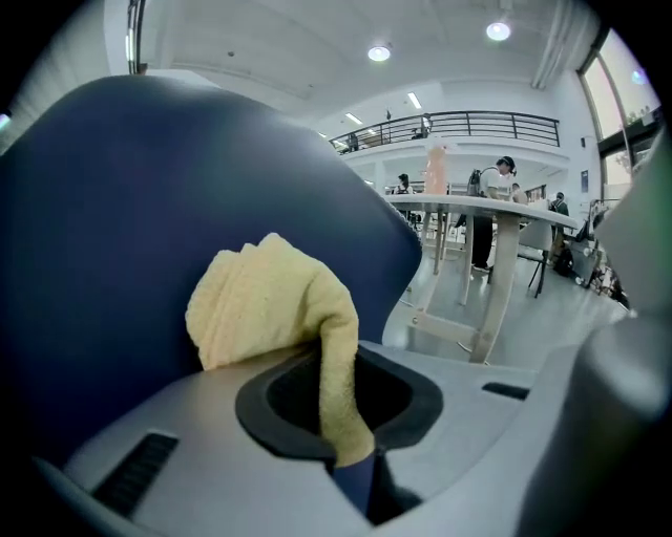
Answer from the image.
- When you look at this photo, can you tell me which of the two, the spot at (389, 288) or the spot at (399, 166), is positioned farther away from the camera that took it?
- the spot at (399, 166)
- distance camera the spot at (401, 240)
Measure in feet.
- 0.8 ft
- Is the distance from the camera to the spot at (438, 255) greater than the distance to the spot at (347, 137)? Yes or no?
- no
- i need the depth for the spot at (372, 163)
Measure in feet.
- 15.8 ft
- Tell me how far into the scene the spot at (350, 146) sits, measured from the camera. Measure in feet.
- 17.5 ft
